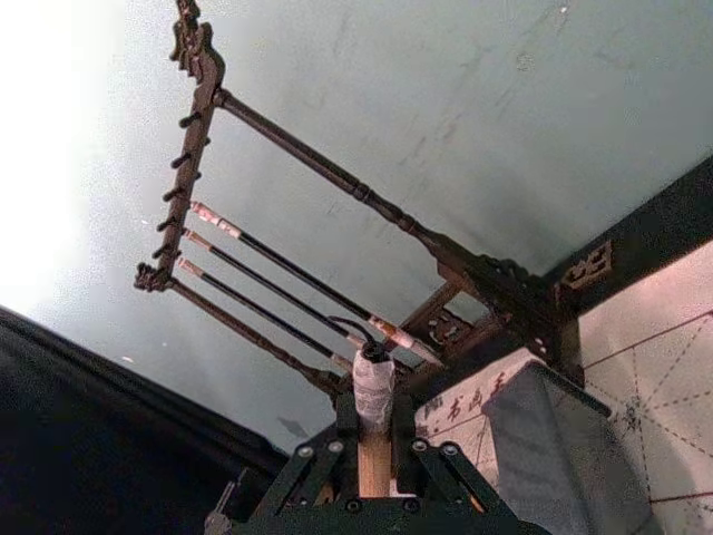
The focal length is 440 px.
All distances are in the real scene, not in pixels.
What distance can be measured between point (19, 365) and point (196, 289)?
2.008 ft

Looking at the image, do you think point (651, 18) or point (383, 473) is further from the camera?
point (651, 18)

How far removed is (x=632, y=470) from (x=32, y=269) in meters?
1.007

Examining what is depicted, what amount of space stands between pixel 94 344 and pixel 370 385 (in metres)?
1.077

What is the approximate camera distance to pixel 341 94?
39.7 centimetres

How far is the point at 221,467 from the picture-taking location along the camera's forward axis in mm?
994

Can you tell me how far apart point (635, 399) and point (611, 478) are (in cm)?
6.8

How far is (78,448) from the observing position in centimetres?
93.2

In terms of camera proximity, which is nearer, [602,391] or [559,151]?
[602,391]

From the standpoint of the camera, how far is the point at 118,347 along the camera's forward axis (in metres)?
0.978

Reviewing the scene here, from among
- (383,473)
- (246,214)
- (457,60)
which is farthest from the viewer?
(246,214)

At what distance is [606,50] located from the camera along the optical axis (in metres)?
0.306

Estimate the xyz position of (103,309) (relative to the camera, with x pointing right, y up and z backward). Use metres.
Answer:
(-0.504, -0.083, -0.875)

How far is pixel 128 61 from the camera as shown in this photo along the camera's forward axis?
0.454 m

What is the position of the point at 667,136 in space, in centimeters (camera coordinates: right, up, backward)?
(23.7, 9.9, -32.8)

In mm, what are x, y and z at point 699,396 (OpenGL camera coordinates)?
(179, -66, -225)

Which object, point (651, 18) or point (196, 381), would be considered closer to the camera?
point (651, 18)

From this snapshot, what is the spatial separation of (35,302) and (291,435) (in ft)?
2.124

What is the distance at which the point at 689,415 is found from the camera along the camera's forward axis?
0.736 feet

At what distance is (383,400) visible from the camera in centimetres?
15.4

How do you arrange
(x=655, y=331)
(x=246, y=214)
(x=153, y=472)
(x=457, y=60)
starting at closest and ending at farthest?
(x=655, y=331)
(x=457, y=60)
(x=246, y=214)
(x=153, y=472)

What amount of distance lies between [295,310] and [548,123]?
419 millimetres

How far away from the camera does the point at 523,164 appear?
15.08 inches
